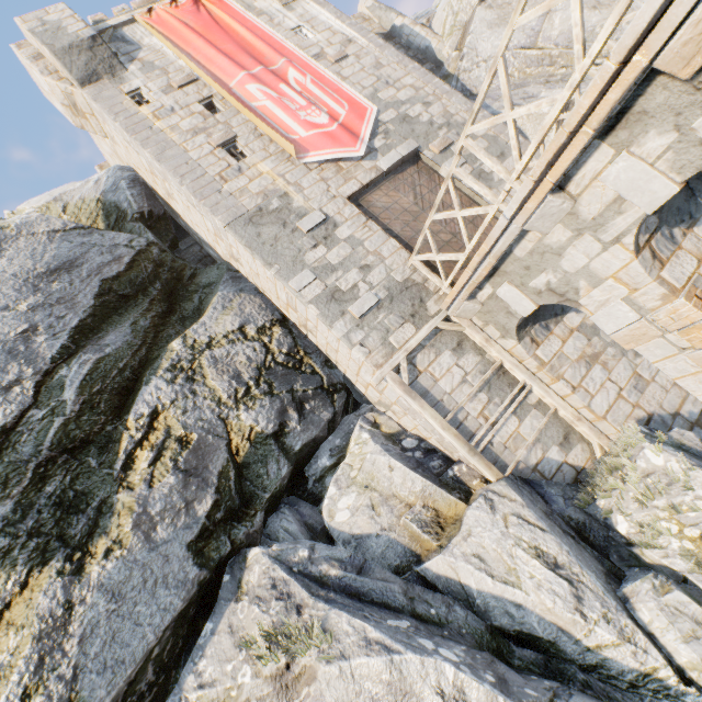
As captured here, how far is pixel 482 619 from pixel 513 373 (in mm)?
4749

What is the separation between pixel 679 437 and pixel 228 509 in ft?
28.1

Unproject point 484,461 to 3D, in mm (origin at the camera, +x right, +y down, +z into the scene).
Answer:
(2677, 2214, 7051)

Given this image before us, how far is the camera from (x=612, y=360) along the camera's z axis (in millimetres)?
7777

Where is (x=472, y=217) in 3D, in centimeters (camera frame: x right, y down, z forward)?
(343, -377, 993)

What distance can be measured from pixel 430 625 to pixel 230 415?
17.9 ft

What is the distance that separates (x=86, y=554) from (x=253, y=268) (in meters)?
6.80

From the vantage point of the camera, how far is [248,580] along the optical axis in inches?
247

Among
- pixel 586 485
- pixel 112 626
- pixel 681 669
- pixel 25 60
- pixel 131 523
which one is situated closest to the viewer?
pixel 681 669

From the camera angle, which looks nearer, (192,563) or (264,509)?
(192,563)

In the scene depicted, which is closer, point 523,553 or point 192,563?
point 523,553

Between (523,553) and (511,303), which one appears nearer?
(523,553)

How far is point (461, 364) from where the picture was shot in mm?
8008

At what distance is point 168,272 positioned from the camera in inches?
412

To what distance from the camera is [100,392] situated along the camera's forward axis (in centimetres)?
743

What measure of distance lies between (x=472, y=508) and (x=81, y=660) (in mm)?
6296

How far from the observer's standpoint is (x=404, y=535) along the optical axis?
670cm

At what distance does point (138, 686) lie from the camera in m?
5.40

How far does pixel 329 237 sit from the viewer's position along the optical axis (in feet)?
29.5

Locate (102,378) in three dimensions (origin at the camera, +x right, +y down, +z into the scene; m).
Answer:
(-5.34, 0.60, 7.54)

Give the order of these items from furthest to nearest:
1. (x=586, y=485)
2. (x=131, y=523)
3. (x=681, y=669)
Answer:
(x=586, y=485)
(x=131, y=523)
(x=681, y=669)

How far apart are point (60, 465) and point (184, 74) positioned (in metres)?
11.4

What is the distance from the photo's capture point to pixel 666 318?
5.00 meters
